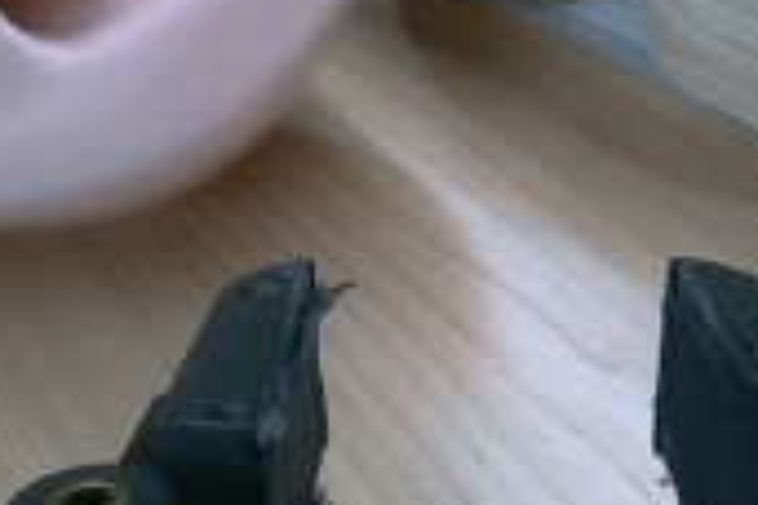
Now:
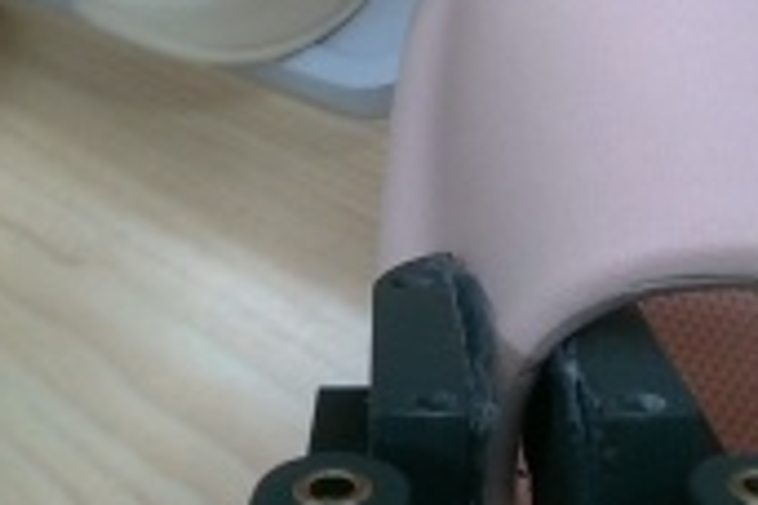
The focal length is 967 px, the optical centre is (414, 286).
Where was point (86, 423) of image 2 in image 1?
out of view
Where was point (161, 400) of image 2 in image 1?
out of view
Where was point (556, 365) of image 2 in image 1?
on the gripper
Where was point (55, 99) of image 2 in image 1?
[582, 159]
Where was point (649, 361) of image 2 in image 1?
on the gripper
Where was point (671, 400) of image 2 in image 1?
on the gripper
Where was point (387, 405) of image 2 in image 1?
on the gripper
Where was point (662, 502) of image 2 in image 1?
on the gripper
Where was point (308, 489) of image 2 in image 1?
on the gripper
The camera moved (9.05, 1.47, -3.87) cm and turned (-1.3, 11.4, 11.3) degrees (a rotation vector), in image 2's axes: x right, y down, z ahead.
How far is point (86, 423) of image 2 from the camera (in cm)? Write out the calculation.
Match in image 1: out of view, so can't triangulate
Depth ≈ 23.1 cm
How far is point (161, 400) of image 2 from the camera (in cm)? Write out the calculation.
Match in image 1: out of view, so can't triangulate
Depth ≈ 23.1 cm
